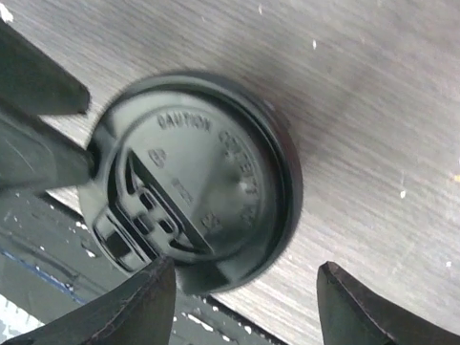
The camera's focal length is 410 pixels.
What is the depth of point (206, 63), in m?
0.237
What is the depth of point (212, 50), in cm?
23.4
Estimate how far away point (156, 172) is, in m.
0.152
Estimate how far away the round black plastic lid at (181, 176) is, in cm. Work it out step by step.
Actual size ≈ 8.4 cm
Opposite edges: (89, 144), (298, 218)
Apparent size = √((298 - 89)² + (218 - 144)²) = 222 px
Depth = focal length × actual size / apparent size = 410 × 8.4 / 222 = 15.5 cm
